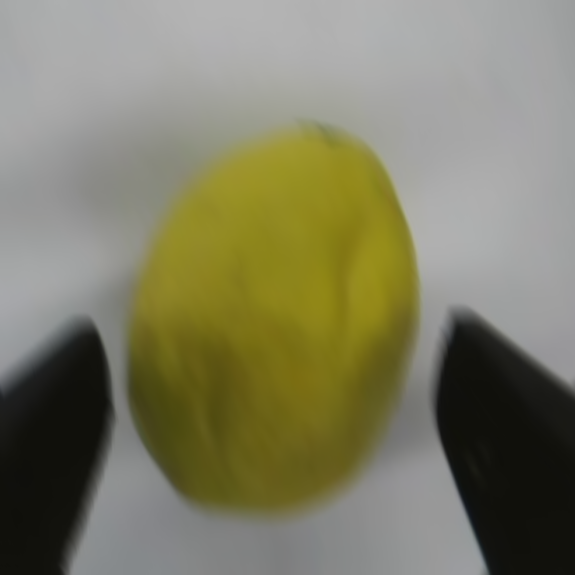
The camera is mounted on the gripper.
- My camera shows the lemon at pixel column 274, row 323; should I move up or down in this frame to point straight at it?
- up
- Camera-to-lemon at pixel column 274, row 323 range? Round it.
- 11 centimeters
